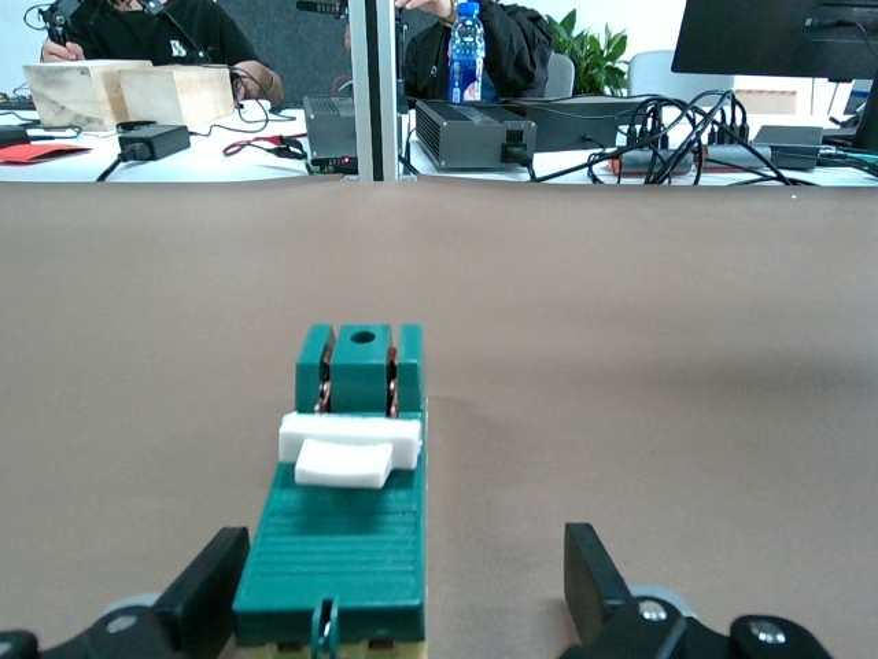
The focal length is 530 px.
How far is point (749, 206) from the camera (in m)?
0.506
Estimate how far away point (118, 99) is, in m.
0.885
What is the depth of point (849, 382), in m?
0.245
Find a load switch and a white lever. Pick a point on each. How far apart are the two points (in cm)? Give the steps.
Load switch: at (345, 536), depth ≈ 13.0 cm
White lever: at (350, 452), depth ≈ 13.8 cm
Offset in the image plane ≈ 1.9 cm
Depth offset = 13.8 - 13.0 = 0.8 cm
Distance = sqrt(offset in the image plane^2 + depth offset^2) = sqrt(1.9^2 + 0.8^2) = 2.1 cm
